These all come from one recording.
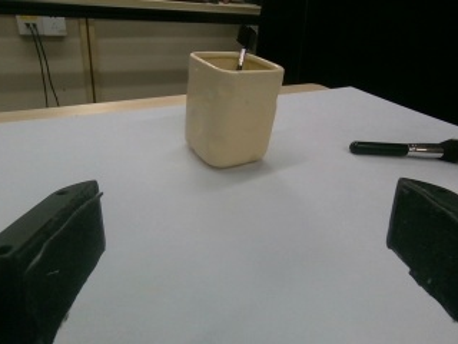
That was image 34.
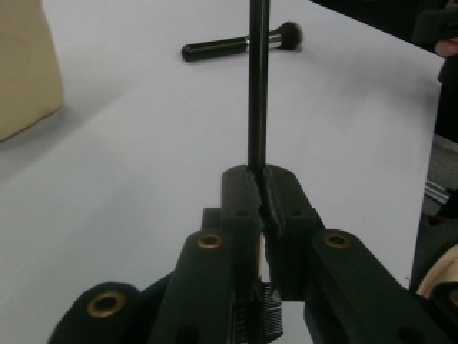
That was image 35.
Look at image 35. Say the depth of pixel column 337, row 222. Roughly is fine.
~24 cm.

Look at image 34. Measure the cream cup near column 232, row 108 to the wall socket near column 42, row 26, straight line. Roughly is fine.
~127 cm.

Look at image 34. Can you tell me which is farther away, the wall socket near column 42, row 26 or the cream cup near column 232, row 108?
The wall socket.

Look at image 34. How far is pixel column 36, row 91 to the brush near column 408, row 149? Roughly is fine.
~140 cm.

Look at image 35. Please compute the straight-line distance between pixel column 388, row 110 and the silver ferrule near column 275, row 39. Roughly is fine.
~16 cm.

